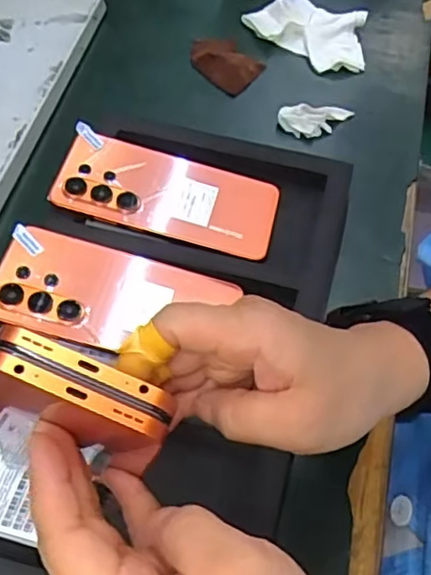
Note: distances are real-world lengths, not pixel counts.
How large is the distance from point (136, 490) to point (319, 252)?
25.6 cm

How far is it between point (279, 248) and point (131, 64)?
0.799 feet

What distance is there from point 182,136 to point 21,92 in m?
0.155

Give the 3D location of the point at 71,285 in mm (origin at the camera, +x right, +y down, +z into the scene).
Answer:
(-99, -1, 430)

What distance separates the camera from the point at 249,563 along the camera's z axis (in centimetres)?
21.8

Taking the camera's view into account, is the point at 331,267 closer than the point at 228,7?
Yes

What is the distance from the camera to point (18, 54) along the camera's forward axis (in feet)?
1.901

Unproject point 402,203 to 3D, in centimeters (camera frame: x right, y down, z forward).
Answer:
(16.7, -7.5, 53.4)

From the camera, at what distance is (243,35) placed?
2.048 ft

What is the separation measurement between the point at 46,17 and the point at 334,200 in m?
0.333

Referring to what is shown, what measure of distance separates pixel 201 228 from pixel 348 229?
0.122 meters

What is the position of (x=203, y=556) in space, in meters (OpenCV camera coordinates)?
(-0.004, 0.098, 0.220)

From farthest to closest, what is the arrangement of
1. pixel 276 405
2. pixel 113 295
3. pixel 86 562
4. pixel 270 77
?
pixel 270 77, pixel 113 295, pixel 276 405, pixel 86 562

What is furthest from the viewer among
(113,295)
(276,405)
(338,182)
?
(338,182)

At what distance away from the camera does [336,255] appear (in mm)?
475

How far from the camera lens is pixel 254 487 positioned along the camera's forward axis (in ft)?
1.233

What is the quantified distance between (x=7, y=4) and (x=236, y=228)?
0.340m

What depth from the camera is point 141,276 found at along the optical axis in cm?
44.4

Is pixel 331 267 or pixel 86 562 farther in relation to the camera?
pixel 331 267

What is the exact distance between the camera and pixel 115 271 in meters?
0.440

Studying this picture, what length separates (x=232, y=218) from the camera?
0.480 m

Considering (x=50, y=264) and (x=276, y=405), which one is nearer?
(x=276, y=405)

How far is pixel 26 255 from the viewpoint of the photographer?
437 mm
